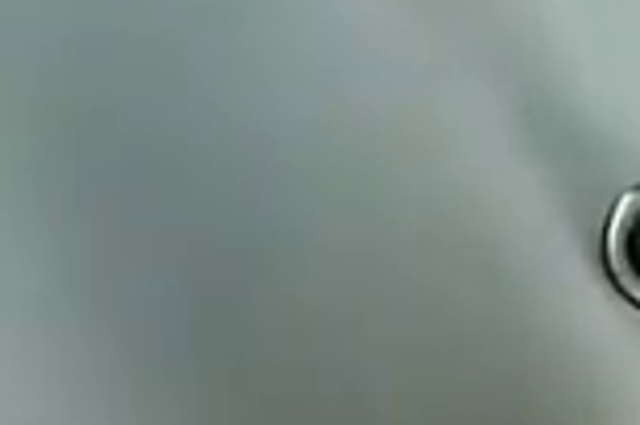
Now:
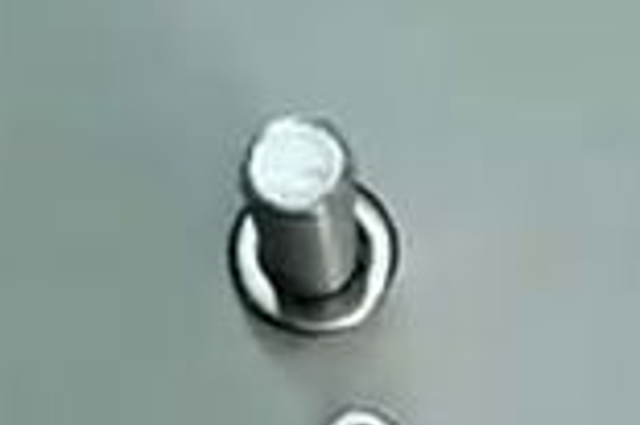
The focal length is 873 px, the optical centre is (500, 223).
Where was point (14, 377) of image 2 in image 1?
[39, 17]
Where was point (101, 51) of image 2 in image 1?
out of view
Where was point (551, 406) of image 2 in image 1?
out of view
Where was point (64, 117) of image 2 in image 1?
out of view
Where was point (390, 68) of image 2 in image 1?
out of view
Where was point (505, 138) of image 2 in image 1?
out of view
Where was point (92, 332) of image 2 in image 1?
out of view
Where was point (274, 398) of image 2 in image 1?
out of view
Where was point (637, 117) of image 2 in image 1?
out of view
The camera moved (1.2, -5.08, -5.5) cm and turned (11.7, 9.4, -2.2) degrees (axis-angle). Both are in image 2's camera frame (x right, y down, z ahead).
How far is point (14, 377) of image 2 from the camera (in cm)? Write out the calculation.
Same point in image 1: (39, 17)
Lens distortion: too large to triangulate
Depth ≈ 18.4 cm
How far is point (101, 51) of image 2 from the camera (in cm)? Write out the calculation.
Same point in image 1: out of view, so can't triangulate
Depth ≈ 21.4 cm
